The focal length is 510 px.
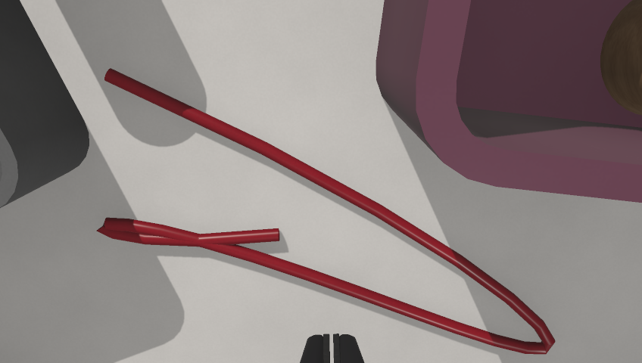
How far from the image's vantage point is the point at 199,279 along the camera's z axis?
20.3 centimetres

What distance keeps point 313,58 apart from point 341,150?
34 mm

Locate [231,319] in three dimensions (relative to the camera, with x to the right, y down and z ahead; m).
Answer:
(-0.036, 0.056, 0.207)

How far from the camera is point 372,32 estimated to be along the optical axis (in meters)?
0.177

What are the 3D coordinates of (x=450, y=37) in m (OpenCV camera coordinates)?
(0.025, -0.028, 0.099)

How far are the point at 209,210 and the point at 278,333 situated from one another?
5.9 centimetres

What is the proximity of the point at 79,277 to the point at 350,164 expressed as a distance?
0.116 metres

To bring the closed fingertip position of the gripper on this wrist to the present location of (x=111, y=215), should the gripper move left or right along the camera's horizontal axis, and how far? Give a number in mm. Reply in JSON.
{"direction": "left", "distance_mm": 83}

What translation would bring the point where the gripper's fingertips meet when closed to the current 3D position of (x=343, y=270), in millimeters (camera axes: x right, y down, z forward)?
(6, -10, 58)

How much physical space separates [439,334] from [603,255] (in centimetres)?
7.0

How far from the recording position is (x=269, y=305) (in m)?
0.205

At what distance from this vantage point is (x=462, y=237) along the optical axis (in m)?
0.197

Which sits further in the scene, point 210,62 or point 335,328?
point 335,328

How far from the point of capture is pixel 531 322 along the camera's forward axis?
20.2cm

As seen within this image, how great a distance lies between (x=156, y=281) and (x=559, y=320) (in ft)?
0.531

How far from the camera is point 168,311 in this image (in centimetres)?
20.6

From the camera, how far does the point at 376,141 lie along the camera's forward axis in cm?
18.7

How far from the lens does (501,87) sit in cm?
17.9

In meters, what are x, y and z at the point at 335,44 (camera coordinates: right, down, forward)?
(0.005, -0.047, 0.178)

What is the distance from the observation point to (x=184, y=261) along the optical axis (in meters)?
0.201

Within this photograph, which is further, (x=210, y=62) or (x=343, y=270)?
(x=343, y=270)

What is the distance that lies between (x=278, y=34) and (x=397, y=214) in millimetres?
79

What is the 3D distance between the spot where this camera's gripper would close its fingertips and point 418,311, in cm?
6.8
